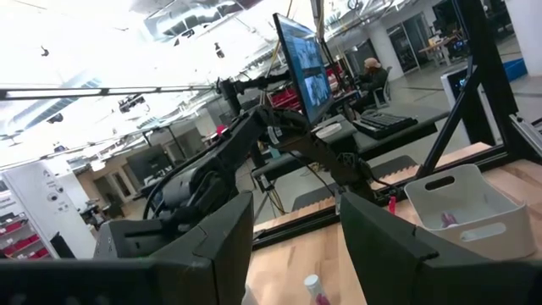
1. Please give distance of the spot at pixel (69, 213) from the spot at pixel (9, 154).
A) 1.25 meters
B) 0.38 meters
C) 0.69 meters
A
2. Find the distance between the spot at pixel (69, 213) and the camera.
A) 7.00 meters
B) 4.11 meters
B
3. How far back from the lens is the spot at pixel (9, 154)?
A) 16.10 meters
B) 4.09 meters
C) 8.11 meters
B
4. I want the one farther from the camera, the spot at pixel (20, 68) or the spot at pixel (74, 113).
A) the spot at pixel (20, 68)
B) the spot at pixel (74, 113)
B
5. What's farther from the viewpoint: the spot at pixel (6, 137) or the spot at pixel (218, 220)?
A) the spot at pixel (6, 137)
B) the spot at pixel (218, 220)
A
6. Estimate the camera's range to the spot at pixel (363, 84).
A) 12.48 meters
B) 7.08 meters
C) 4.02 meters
C
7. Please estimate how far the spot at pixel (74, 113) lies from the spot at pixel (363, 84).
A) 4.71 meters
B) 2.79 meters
A
